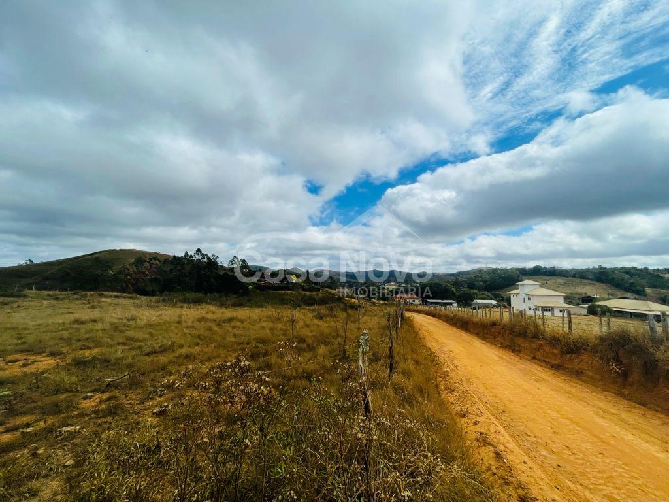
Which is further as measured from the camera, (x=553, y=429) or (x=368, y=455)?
(x=553, y=429)

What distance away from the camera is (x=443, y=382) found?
269 inches

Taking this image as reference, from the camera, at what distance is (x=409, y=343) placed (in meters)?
10.2

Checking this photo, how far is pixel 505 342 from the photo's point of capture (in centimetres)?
1343

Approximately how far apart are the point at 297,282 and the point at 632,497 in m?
27.6

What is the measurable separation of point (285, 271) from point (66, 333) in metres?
31.3

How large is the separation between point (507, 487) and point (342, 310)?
18943 millimetres

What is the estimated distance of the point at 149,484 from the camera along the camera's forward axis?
2451mm

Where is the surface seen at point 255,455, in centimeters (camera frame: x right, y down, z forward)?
(-87, 225, 288)

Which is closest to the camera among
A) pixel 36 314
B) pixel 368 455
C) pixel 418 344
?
pixel 368 455

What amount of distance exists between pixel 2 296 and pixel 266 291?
84.7ft

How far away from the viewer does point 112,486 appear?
96.6 inches

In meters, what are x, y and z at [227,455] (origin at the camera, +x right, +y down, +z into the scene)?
(-1.05, 2.00, 2.57)

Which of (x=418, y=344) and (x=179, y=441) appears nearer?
(x=179, y=441)

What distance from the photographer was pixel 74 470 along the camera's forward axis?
3.35m

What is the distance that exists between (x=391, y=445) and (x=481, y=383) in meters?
5.77

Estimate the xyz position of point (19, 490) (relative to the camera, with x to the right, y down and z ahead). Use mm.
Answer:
(-3628, 2756, 3023)

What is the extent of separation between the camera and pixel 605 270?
251ft

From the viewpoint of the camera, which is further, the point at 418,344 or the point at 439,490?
the point at 418,344

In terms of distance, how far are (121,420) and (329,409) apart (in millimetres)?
4007

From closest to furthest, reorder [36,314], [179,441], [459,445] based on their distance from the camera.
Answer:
[179,441]
[459,445]
[36,314]

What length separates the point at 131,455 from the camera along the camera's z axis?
277 centimetres

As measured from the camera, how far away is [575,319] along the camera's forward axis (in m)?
20.9
